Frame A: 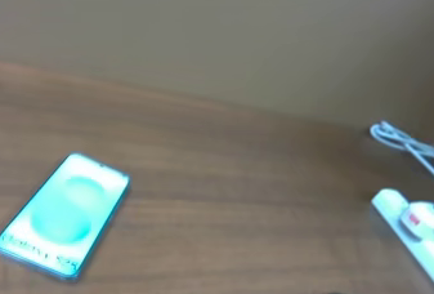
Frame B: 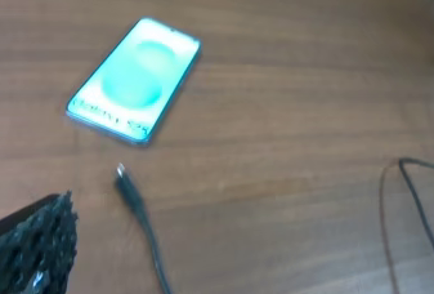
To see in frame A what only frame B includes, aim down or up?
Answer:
Down.
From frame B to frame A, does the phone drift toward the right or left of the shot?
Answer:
Left.
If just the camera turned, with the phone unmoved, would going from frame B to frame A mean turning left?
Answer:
No.
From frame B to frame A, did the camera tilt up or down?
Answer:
Up.
